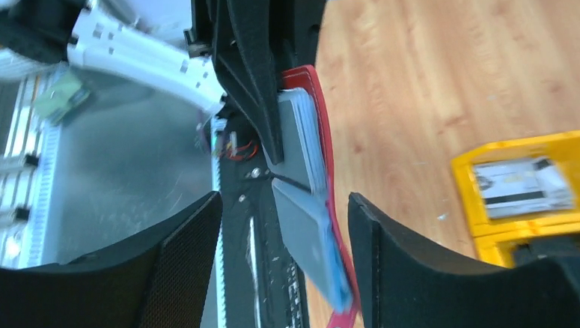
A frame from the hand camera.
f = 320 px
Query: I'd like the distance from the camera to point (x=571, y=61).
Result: 53.7 cm
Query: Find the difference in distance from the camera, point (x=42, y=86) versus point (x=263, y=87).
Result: 54.9 cm
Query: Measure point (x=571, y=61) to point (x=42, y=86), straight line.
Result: 106.5 cm
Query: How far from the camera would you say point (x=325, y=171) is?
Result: 17.6 cm
